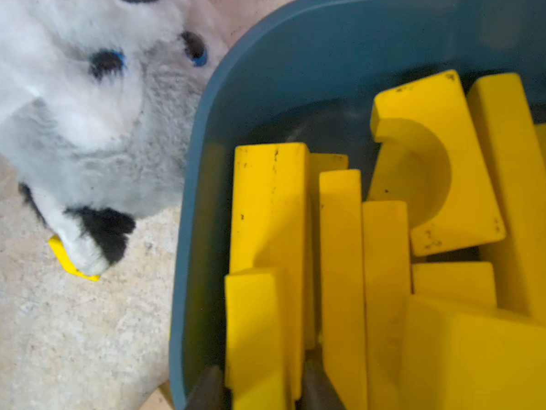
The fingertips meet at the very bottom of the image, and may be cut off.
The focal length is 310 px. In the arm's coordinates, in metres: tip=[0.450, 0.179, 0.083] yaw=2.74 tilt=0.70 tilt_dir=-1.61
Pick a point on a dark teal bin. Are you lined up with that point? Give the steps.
Dark teal bin: at (244, 54)
Spot straight below the gripper: (260, 391)
Gap right in the image ≈ -0.006 m
Gap up in the image ≈ 0.107 m
Image right, in the arm's axes = (cos(yaw), sin(yaw)) = (cos(2.74), sin(2.74)) = (-0.920, 0.391)
Image up, in the arm's axes = (-sin(yaw), cos(yaw)) = (-0.391, -0.920)
Move = gap right * image right + gap up * image up = -0.006 * (-0.920, 0.391) + 0.107 * (-0.391, -0.920) = (-0.036, -0.101) m
New position = tip + move = (0.450, 0.179) + (-0.036, -0.101) = (0.414, 0.078) m
Length of the move = sqrt((-0.036)^2 + (-0.101)^2) = 0.107 m
Lined up (within 0.02 m)? 0.107 >= 0.02, so no
